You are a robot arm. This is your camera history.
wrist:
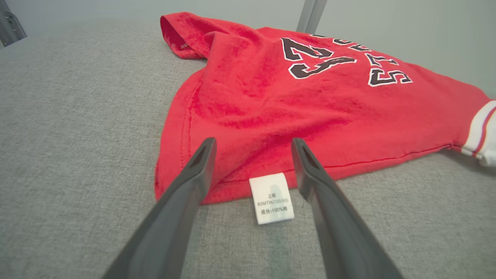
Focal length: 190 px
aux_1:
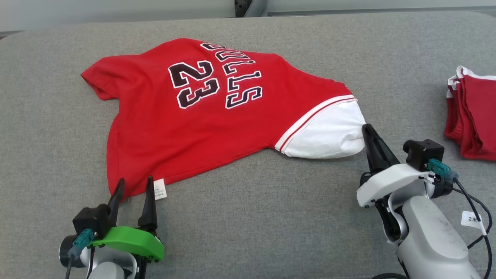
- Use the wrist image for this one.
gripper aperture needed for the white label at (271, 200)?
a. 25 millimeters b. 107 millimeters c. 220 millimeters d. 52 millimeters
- a
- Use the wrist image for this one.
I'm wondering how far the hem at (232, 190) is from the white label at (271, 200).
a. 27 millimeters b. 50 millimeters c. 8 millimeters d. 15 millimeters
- a
